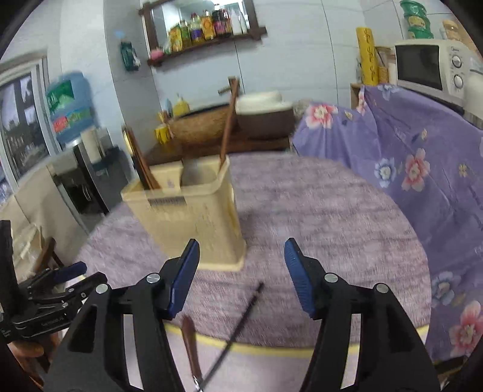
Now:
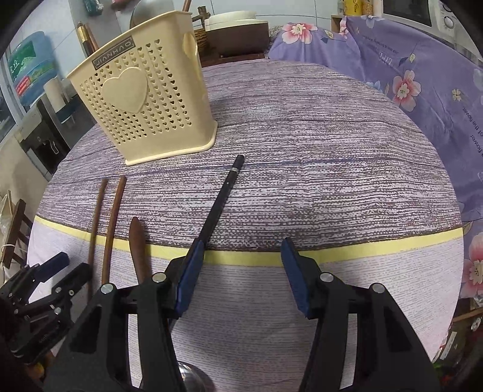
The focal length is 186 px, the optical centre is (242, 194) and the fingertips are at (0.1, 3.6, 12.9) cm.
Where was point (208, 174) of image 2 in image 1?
[238, 292]
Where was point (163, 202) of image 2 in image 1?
[205, 307]
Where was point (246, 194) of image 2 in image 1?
[262, 310]
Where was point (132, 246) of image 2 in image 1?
[185, 336]
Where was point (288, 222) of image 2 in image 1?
[287, 332]
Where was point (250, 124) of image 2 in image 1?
[271, 248]
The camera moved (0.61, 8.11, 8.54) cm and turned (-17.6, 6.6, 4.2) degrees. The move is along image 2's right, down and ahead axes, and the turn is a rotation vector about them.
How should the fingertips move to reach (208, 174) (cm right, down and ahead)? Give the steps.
Same point in image 1: (238, 292)
Lens distortion: too large to triangulate
Estimated depth ≈ 17.9 cm
Right of the camera = (x - centre x) * depth / focal length = (208 - 242) * 17.9 / 186 = -3.3 cm
Down from the camera = (y - centre y) * depth / focal length = (174 - 194) * 17.9 / 186 = -1.9 cm
From the fingertips = (right, down, depth) - fingertips = (-3.3, -1.9, 17.9) - (0.1, 3.6, 12.9) = (-3.4, -5.5, 5.0) cm
Between the fingers? no
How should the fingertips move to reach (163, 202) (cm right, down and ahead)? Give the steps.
Same point in image 1: (205, 307)
Lens distortion: too large to triangulate
Estimated depth ≈ 16.8 cm
Right of the camera ≈ -7.6 cm
Down from the camera ≈ 0.8 cm
From the fingertips = (right, down, depth) - fingertips = (-7.6, 0.8, 16.8) - (0.1, 3.6, 12.9) = (-7.7, -2.8, 3.9) cm
Between the fingers? no
